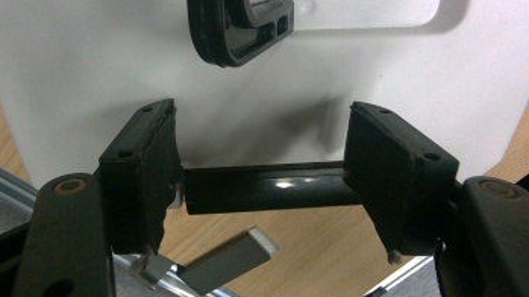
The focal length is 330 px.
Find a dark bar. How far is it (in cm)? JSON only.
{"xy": [303, 185], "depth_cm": 11.6}
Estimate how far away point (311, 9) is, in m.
0.099
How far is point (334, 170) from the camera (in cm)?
11.0
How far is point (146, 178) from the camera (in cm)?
6.9
